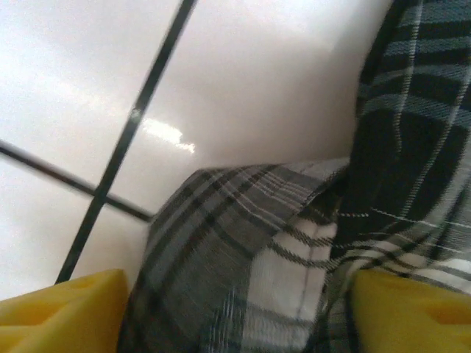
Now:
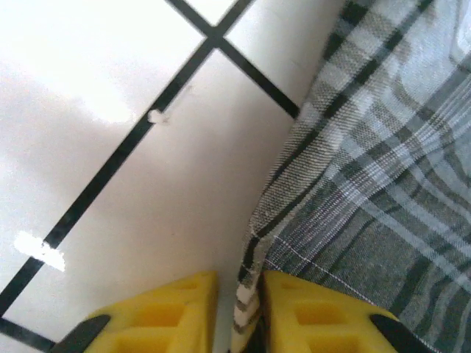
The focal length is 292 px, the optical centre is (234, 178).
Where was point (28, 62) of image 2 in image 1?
out of view
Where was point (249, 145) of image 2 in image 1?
out of view
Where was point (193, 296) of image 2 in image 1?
on the gripper
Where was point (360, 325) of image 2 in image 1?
on the gripper
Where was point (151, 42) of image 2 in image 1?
out of view
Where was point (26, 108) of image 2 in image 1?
out of view
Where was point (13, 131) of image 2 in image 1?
out of view
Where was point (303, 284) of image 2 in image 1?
on the gripper
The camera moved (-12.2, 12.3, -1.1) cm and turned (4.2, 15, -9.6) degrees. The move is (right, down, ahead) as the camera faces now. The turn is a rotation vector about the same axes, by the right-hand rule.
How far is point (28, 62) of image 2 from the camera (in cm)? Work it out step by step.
Match in image 1: out of view, so can't triangulate
Estimated depth ~ 7.3 cm
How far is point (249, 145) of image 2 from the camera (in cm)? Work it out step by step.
Match in image 1: out of view, so can't triangulate
Estimated depth ~ 9.0 cm
